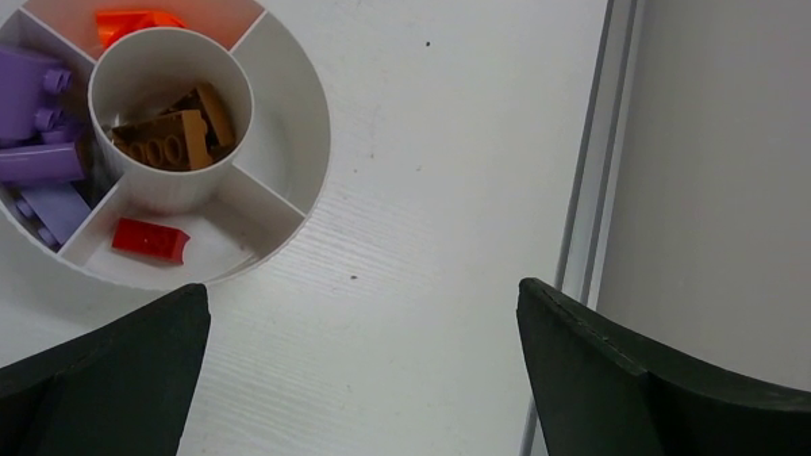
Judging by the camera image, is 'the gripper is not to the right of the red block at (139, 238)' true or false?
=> false
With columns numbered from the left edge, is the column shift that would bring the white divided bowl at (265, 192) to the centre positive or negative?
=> positive
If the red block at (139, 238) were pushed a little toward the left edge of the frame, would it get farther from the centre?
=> yes
